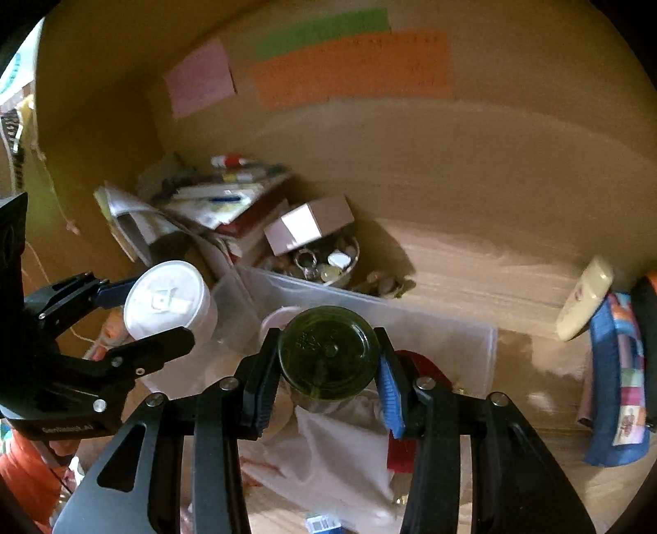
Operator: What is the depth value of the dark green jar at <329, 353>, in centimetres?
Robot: 9.5 centimetres
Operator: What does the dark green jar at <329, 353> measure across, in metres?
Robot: 0.039 metres
